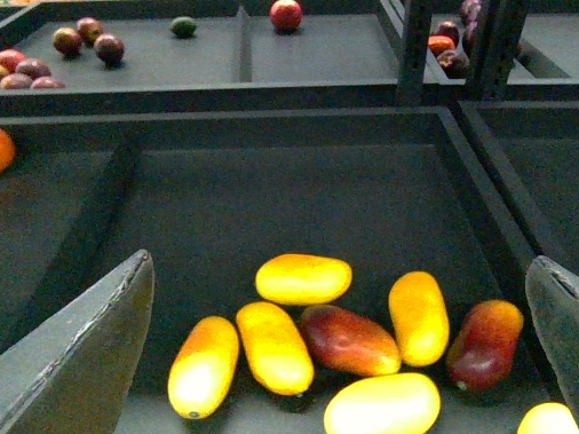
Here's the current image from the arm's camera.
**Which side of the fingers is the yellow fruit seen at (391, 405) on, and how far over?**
I need to move sideways to line up with the yellow fruit seen at (391, 405), and the move is 79 millimeters right.

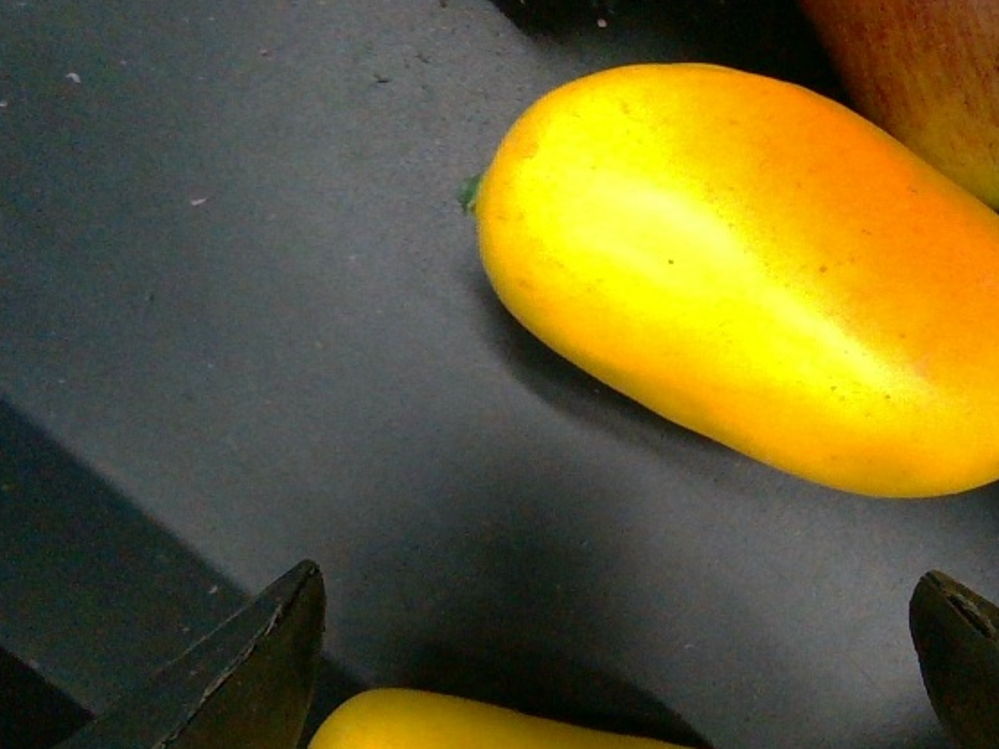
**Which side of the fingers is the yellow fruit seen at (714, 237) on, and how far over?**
I need to move sideways to line up with the yellow fruit seen at (714, 237), and the move is 15 millimeters right.

